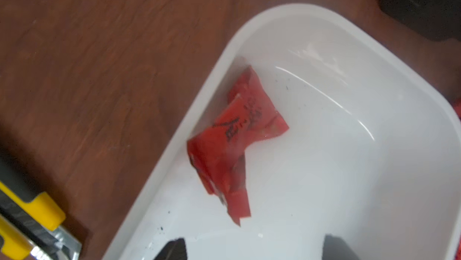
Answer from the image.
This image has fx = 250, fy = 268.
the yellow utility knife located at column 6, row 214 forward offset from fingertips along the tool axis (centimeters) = 4
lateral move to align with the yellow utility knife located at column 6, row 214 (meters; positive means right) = -0.14
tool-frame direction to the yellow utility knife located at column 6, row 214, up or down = down
